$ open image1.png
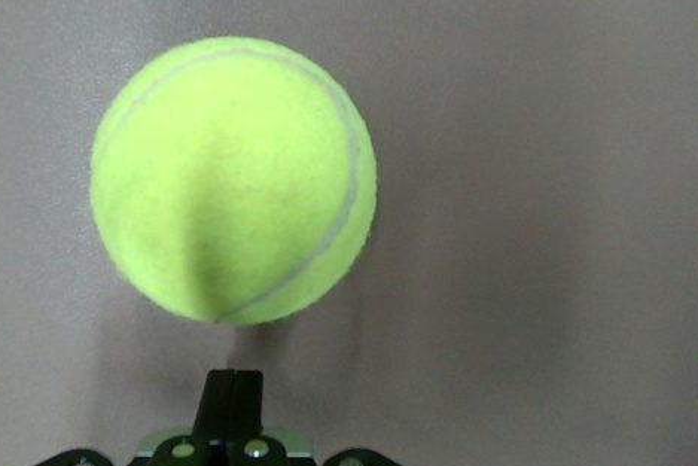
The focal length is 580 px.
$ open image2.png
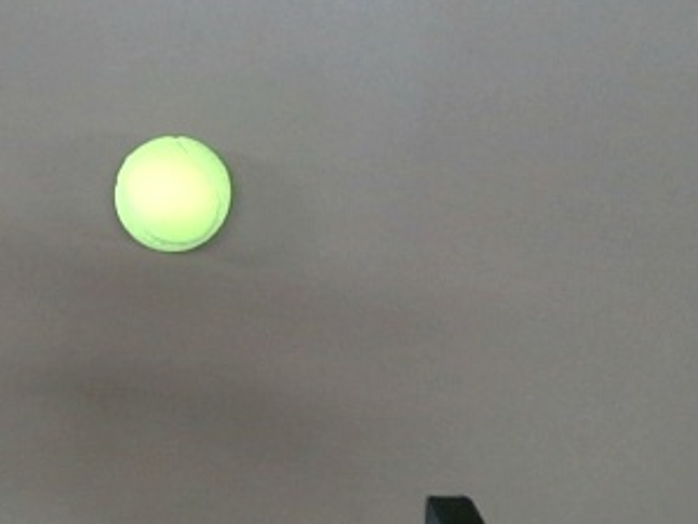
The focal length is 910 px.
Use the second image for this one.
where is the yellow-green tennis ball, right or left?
Left.
